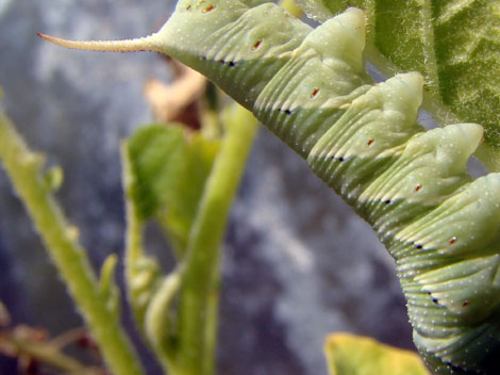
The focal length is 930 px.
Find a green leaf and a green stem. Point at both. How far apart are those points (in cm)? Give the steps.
Green leaf: pixel (163, 200), depth ≈ 13.0 cm
Green stem: pixel (205, 291), depth ≈ 13.3 cm
Gap in the image plane ≈ 1.4 cm
Depth gap = 13.3 - 13.0 = 0.3 cm
Total distance = √(gap in the image plane² + depth gap²) = √(1.4² + 0.3²) = 1.4 cm
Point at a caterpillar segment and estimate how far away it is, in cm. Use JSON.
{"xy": [393, 183], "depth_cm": 9.9}
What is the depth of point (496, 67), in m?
0.091
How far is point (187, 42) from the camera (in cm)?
10.1
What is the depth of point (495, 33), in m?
0.091
